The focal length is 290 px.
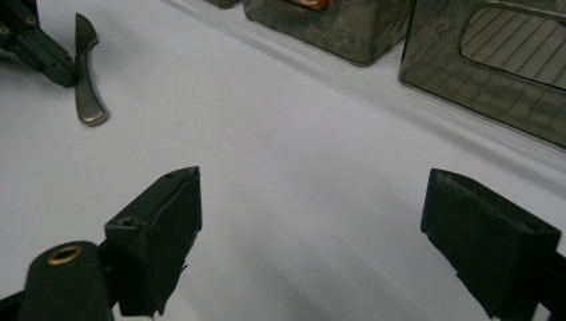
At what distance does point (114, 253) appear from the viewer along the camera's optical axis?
0.201 feet

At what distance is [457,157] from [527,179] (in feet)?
0.107

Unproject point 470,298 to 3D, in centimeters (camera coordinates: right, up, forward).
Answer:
(7.5, -5.5, 11.4)

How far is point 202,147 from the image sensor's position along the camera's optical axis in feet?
0.603

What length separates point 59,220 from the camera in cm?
16.2

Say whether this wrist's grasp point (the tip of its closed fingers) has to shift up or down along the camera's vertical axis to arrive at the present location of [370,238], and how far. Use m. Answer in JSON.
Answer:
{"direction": "down", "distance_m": 0.030}

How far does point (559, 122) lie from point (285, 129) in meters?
0.145

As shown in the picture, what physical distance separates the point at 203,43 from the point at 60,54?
115 millimetres

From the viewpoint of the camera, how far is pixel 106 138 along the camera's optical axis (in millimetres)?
200

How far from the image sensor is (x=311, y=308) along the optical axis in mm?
119

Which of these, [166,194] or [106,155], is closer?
[166,194]

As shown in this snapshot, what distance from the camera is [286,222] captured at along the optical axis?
14.4 cm

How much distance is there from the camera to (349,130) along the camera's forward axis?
17.8cm

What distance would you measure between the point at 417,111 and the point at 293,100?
0.264 ft

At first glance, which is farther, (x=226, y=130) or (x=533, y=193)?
(x=226, y=130)

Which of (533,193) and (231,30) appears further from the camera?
(231,30)

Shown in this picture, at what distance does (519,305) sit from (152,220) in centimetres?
8.4

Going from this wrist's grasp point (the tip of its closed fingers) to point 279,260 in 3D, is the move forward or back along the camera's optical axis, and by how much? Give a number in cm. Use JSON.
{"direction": "forward", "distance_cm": 2.1}

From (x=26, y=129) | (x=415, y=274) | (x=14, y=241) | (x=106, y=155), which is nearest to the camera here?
(x=415, y=274)

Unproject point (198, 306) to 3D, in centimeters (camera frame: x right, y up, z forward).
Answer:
(-3.6, -6.3, 12.4)

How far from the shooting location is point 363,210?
143mm

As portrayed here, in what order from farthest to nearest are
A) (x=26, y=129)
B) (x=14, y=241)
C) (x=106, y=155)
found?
(x=26, y=129) > (x=106, y=155) > (x=14, y=241)

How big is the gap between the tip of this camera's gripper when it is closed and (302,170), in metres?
0.051

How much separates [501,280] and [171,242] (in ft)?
0.255

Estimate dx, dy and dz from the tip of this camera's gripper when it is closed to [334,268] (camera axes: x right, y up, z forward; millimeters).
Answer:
(14, -41, 15)

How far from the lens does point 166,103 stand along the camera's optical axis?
0.216 meters

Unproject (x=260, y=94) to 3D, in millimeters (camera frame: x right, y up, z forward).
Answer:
(-16, 48, 210)
